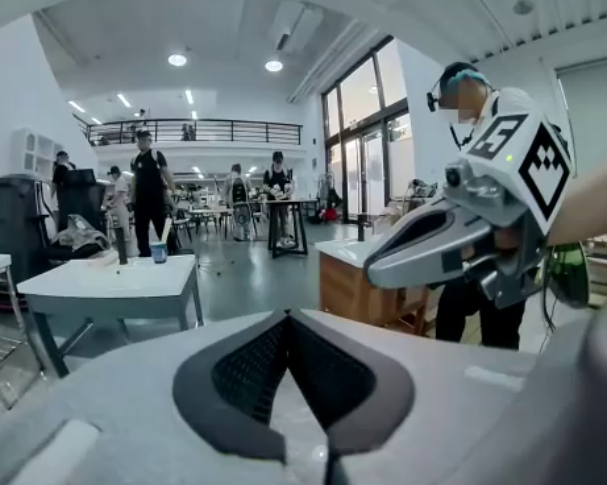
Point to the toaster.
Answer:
not found
